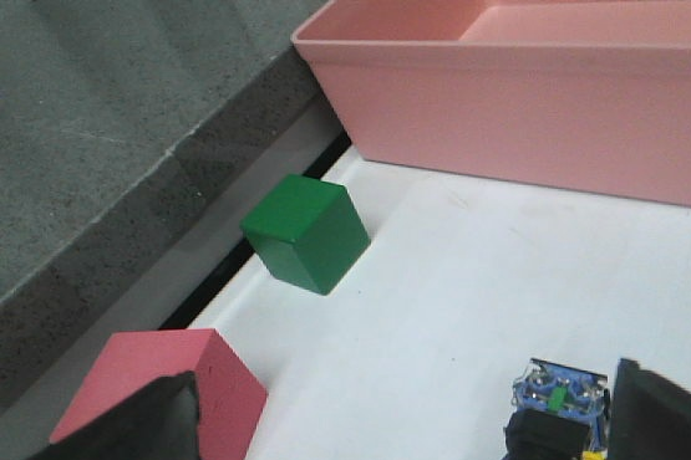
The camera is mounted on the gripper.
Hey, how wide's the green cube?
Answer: Around 6.9 cm
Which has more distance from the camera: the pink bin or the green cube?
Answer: The green cube
